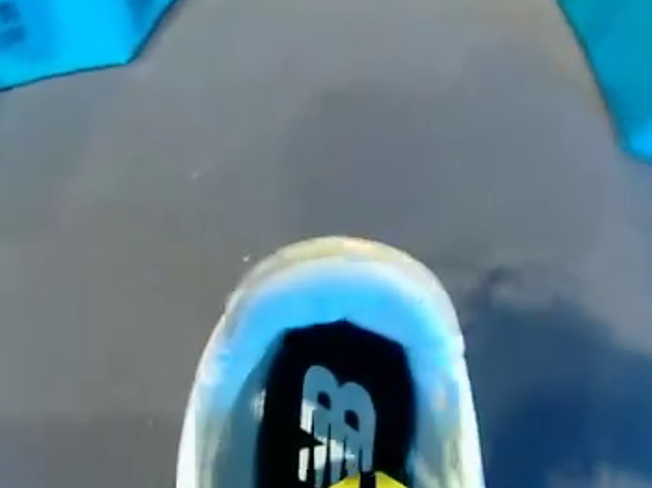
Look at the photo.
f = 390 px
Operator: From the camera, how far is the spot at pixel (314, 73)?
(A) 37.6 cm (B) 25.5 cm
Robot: B
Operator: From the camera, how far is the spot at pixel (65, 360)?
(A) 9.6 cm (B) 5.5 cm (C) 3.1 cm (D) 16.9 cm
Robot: D
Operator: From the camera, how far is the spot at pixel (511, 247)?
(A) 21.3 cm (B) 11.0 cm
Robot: A
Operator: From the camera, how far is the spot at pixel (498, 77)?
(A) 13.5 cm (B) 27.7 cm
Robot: B
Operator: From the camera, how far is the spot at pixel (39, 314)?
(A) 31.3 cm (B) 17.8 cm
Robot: B
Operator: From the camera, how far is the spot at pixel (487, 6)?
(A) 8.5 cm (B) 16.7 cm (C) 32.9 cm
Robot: C
